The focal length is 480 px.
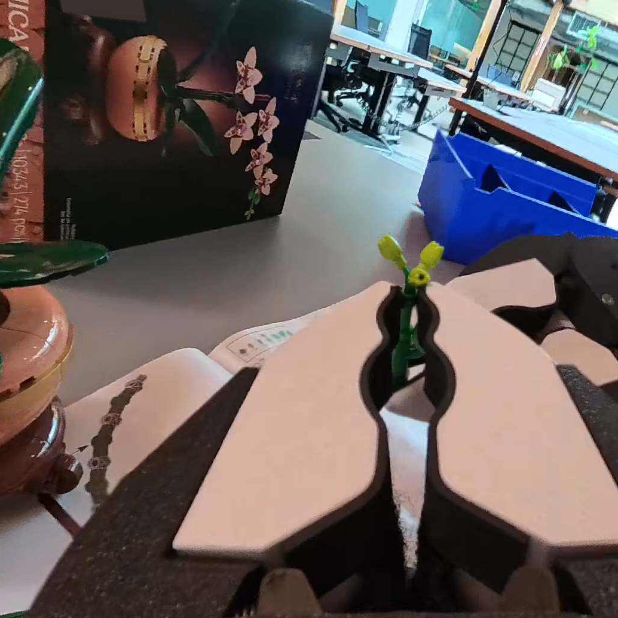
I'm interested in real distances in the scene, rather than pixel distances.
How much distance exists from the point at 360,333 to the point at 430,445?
35 millimetres

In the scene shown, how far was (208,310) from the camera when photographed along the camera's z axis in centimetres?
34.5

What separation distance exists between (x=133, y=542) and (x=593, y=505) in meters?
0.064

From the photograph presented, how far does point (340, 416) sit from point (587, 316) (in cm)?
15.4

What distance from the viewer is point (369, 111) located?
425.8 centimetres

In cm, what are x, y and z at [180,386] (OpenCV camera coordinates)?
(-6.1, 4.0, 26.2)

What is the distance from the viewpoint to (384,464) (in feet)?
0.243

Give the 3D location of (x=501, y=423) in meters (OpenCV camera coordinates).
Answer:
(0.033, 0.019, 0.076)

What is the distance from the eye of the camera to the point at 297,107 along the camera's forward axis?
0.445 meters

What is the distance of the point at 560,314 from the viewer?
202 millimetres

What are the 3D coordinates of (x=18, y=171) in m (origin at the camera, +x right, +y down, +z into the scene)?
(-0.149, -0.073, 0.298)

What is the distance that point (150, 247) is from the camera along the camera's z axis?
1.303 ft

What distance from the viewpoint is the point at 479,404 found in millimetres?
81

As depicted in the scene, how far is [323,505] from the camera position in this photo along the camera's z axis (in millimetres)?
70

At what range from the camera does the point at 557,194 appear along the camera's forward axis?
0.655 metres
